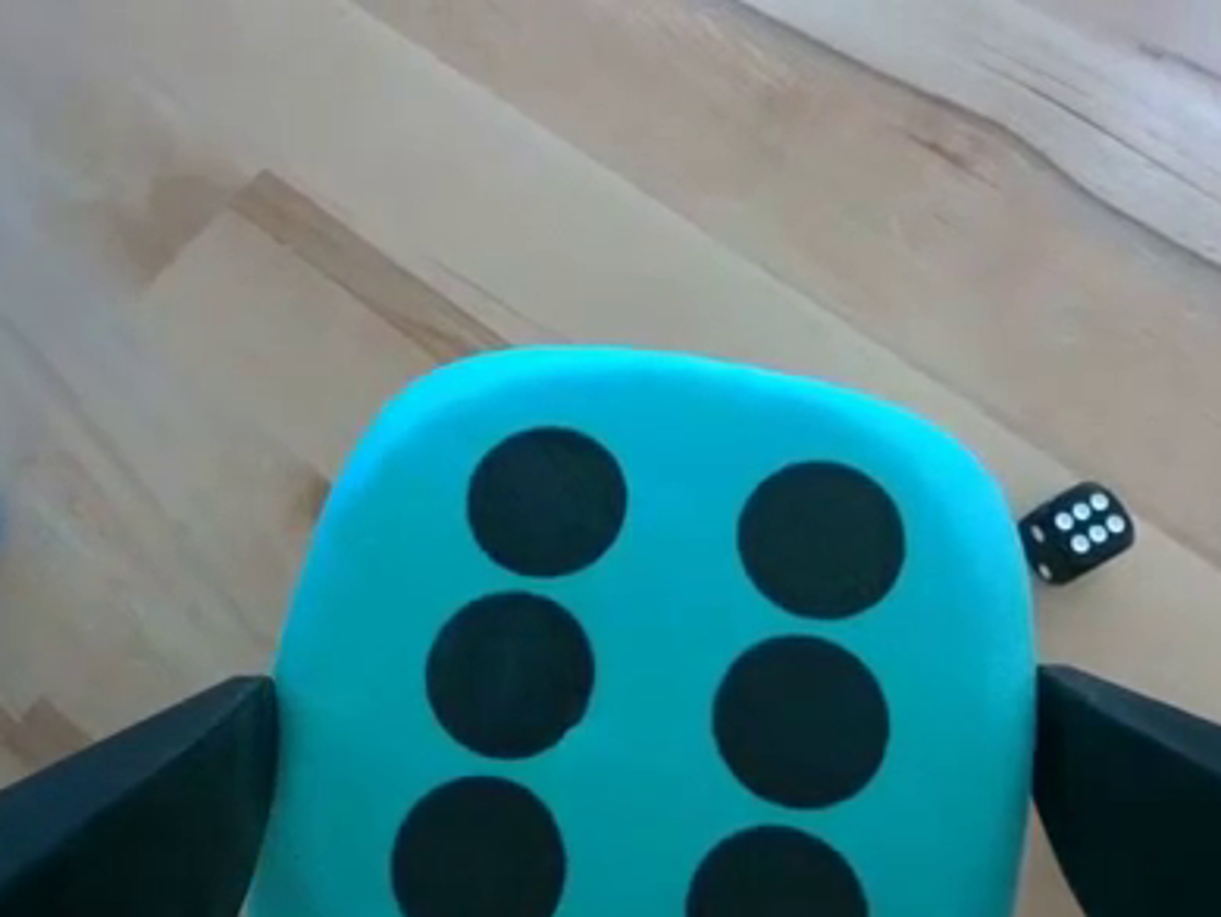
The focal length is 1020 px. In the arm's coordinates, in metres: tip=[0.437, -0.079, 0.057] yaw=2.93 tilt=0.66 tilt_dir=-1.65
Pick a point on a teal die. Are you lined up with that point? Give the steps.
Teal die: at (646, 737)
Spot straight below the gripper: (676, 732)
Error right in the image ≈ -0.003 m
Error up in the image ≈ -0.002 m
Image right, in the arm's axes = (cos(yaw), sin(yaw)) = (cos(2.93), sin(2.93)) = (-0.978, 0.210)
Image up, in the arm's axes = (-sin(yaw), cos(yaw)) = (-0.210, -0.978)
Move = error right × image right + error up × image up = -0.003 × (-0.978, 0.210) + (-0.002) × (-0.210, -0.978) = (0.003, 0.001) m
Goal = tip + move = (0.437, -0.079) + (0.003, 0.001) = (0.440, -0.078) m
Distance to move = √(0.003² + 0.001²) = 0.003 m
Lined up (within 0.02 m)? 0.003 < 0.02, so yes
